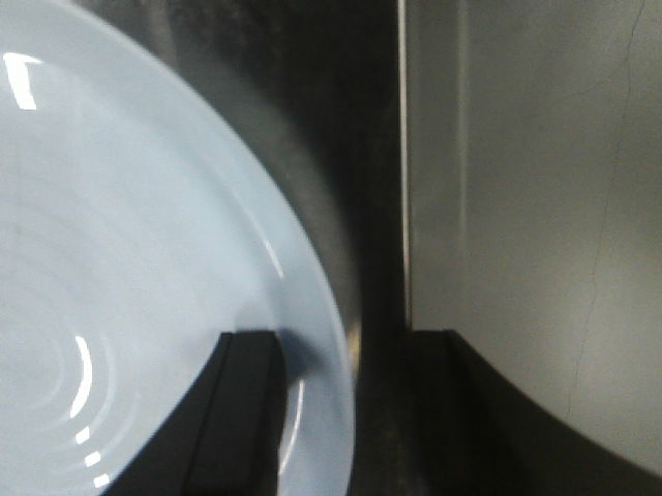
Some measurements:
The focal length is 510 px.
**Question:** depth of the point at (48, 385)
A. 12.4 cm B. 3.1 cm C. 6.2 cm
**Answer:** A. 12.4 cm

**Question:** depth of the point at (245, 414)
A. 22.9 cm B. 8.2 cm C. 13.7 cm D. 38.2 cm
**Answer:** B. 8.2 cm

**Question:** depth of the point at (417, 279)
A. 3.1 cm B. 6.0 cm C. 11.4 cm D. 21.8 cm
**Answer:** C. 11.4 cm

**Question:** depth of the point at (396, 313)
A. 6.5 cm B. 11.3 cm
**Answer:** B. 11.3 cm

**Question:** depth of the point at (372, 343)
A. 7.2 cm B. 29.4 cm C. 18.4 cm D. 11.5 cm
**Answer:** D. 11.5 cm

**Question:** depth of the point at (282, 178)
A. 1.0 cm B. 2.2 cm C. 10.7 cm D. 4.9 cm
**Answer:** C. 10.7 cm

